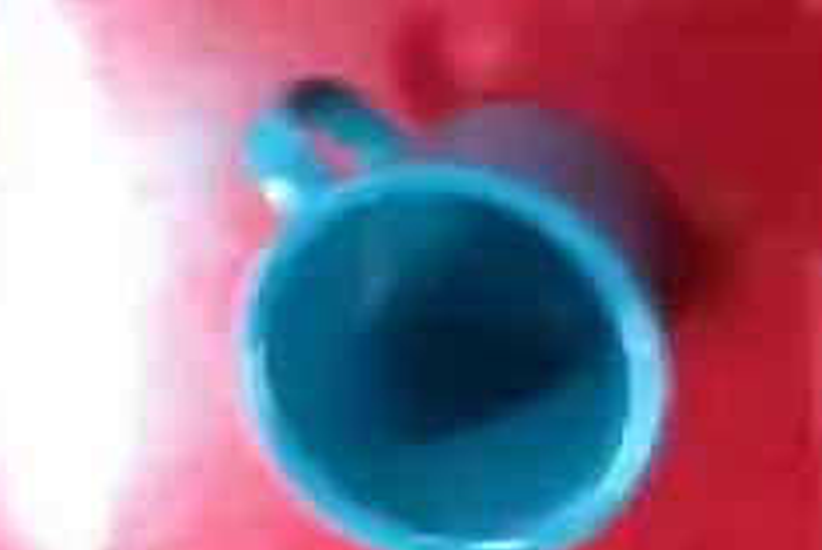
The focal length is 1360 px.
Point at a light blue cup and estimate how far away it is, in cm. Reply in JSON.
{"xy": [452, 366], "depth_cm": 29.7}
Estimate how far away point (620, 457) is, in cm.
23.6
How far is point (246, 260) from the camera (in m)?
0.317
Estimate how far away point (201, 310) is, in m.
0.322
